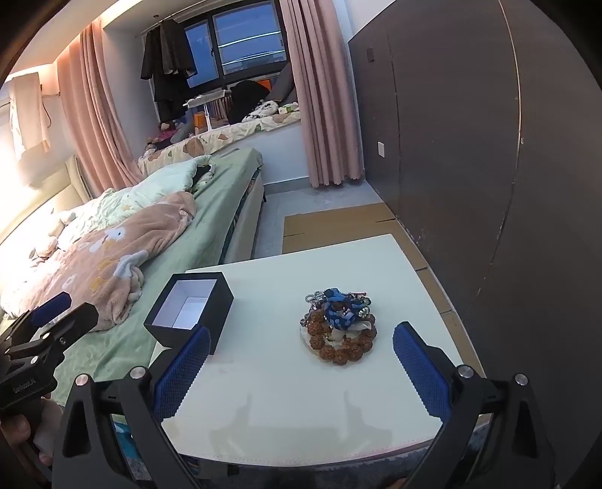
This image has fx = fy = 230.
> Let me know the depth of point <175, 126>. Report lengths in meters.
Looks like 2.122 meters.
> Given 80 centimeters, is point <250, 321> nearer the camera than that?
Yes
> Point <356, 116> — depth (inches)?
Looks like 57.9 inches.
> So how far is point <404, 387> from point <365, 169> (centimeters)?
Around 180.9 centimeters, point to point.
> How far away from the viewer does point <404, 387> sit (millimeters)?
Close to 215 millimeters.
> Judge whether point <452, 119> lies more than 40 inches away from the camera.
No
